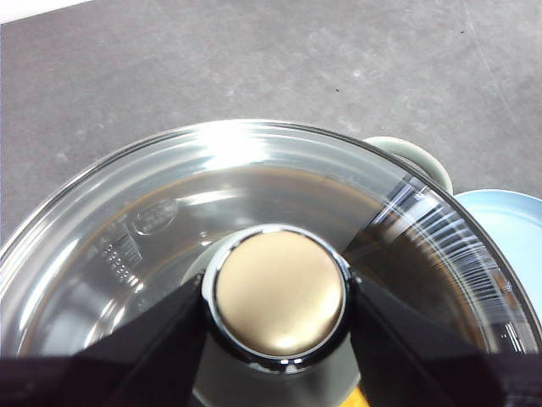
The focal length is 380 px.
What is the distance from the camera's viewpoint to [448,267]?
0.624 ft

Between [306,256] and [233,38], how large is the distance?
0.430m

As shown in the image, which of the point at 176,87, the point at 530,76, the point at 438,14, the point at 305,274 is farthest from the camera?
the point at 438,14

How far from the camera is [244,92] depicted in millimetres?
428

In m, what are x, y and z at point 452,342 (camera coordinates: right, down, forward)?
(0.037, 0.030, 0.083)

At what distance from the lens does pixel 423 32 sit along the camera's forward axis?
1.685 feet

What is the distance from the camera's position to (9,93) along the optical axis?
40.1 centimetres

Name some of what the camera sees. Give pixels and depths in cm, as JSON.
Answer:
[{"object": "round knob", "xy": [280, 293], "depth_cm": 10.5}]

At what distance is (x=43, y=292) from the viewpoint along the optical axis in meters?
0.172

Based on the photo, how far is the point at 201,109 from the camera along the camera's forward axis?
40.9 centimetres

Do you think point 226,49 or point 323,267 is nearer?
point 323,267

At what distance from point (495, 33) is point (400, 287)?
19.17 inches

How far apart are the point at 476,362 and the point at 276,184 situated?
157mm

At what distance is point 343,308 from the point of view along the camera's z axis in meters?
0.107

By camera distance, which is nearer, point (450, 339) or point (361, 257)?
point (450, 339)

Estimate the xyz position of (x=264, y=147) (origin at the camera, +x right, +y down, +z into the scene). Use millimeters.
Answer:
(-7, -31, 210)

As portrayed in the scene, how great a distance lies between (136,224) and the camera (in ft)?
0.646

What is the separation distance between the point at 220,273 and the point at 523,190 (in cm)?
38.8
